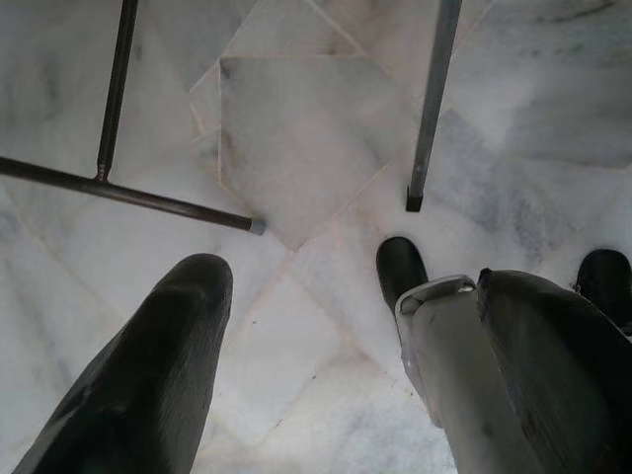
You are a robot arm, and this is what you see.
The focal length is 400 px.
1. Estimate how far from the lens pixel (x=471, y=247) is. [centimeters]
The depth is 62 cm.
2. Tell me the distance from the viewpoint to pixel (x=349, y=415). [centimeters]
It's 64 cm away.
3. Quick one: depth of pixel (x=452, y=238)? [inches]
Depth: 24 in.
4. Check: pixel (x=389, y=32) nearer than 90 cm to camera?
Yes
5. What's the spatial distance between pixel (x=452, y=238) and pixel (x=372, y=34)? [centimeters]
That's roughly 34 cm.
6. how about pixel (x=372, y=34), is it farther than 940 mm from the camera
No
